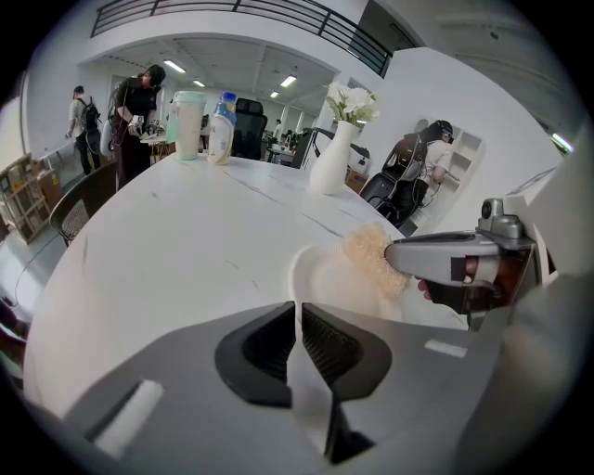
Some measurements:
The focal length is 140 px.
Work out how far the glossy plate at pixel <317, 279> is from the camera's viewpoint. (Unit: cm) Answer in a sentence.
In camera coordinates, the glossy plate at pixel <317, 279> has a depth of 15.7 centimetres.
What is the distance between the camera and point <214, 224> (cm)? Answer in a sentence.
From the lens, point <214, 224> is about 17.4 centimetres away.
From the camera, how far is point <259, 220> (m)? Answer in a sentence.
Relative to the camera, point <259, 220> sits at a depth of 0.211 metres.
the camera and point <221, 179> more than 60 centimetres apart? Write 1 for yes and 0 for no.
0
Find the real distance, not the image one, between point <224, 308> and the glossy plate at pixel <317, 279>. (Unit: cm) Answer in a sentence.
In the real scene, point <224, 308> and the glossy plate at pixel <317, 279> are separated by 10.2 centimetres, point to point.
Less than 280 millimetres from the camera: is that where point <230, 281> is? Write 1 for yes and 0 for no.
1
